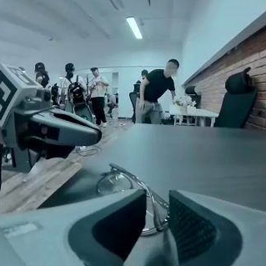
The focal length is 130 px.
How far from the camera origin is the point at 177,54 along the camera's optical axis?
3.858m

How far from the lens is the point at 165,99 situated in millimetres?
4288

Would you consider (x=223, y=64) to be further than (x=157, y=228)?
Yes

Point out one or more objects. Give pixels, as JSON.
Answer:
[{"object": "glasses", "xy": [134, 184]}]

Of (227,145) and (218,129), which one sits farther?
(218,129)

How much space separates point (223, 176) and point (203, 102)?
84.79 inches

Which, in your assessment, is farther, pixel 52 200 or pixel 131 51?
pixel 131 51

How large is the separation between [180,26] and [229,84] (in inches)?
133.39

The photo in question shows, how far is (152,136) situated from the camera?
1.547ft

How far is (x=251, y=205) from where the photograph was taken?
0.117 meters

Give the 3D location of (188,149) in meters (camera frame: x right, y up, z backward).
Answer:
(0.156, -0.049, -0.332)

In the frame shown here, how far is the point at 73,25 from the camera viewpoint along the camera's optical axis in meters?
3.329

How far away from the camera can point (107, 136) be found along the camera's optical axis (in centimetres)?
305.4

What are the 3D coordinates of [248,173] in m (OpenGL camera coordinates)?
(0.228, -0.088, -0.183)

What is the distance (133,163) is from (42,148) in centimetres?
18.2

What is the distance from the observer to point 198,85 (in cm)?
222.4

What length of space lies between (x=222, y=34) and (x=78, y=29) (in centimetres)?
491.8

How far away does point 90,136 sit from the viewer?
0.646 feet
